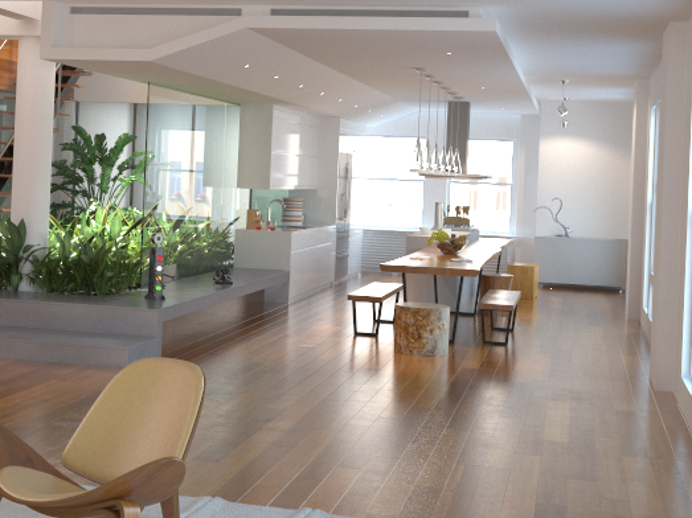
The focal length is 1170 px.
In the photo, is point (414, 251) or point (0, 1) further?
point (414, 251)

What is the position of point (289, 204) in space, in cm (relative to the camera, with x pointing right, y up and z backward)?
(-74, 71, -1516)

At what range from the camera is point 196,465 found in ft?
19.4

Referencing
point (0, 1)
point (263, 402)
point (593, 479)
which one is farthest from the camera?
point (0, 1)

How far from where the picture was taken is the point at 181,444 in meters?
4.26

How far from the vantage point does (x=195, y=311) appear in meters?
10.1

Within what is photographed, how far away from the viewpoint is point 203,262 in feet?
40.9

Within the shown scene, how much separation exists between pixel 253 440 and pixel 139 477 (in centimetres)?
269

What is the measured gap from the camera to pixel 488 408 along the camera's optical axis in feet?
25.4

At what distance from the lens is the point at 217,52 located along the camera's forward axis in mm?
8984

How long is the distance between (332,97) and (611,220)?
5.61 metres

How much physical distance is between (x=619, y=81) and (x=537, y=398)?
6.39m

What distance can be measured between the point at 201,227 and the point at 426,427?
19.0ft

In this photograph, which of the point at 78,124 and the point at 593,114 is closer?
the point at 78,124

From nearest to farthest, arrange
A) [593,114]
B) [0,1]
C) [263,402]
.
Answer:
[263,402], [0,1], [593,114]

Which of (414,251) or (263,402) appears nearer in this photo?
(263,402)

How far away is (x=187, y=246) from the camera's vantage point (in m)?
11.9

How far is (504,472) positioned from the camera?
20.0ft

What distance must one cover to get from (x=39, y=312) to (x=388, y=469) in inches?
171

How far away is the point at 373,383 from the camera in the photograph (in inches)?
334

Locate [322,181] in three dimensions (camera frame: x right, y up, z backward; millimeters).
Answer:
(-324, 1051, -15860)

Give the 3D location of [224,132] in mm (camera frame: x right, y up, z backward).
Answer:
(-1353, 1402, -12932)

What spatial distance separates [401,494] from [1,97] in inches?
348
